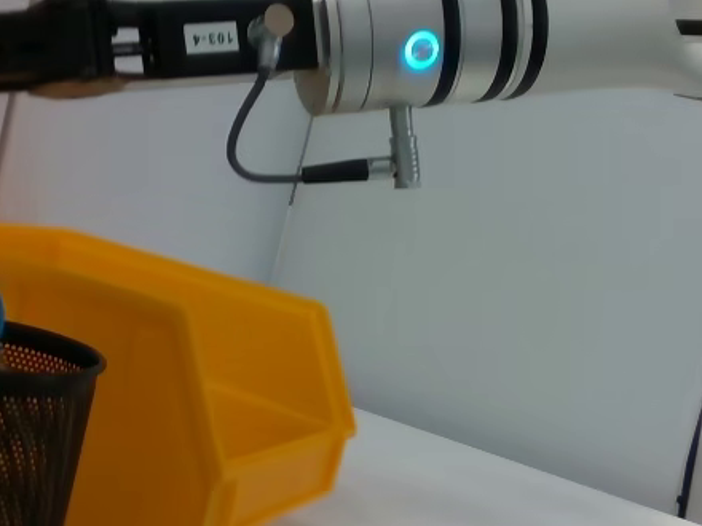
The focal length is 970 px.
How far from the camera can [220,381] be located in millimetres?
539

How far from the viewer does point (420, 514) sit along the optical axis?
1.988 ft

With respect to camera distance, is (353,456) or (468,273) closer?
(353,456)

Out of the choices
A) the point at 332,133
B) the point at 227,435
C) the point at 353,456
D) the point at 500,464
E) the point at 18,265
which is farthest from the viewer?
the point at 332,133

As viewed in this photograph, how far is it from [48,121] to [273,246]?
0.357 meters

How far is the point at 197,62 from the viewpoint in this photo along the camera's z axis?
13.81 inches

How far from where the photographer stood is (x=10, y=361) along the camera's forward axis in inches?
14.91

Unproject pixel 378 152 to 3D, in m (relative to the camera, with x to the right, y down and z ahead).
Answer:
(0.026, -0.102, 0.890)

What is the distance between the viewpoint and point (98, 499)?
0.426 m

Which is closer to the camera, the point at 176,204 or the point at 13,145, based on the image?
the point at 13,145

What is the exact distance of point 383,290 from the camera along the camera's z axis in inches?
34.85

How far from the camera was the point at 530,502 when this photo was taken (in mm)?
689

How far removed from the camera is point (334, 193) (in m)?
0.905

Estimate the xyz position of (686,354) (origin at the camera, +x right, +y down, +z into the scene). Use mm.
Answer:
(273, 75, 792)

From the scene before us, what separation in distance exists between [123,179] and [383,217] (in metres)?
0.291

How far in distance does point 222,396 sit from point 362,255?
37.5 centimetres

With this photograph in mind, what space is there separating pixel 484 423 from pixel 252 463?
0.458 meters

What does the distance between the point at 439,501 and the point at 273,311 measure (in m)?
0.201

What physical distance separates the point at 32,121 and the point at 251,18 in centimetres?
26.2

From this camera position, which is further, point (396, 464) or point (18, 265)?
point (396, 464)

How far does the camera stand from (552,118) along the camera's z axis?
32.77 inches

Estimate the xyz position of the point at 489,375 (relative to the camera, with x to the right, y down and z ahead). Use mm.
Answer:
(121, 98, 848)

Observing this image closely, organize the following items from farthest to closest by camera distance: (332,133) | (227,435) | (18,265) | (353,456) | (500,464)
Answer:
(332,133) > (500,464) > (353,456) > (227,435) > (18,265)
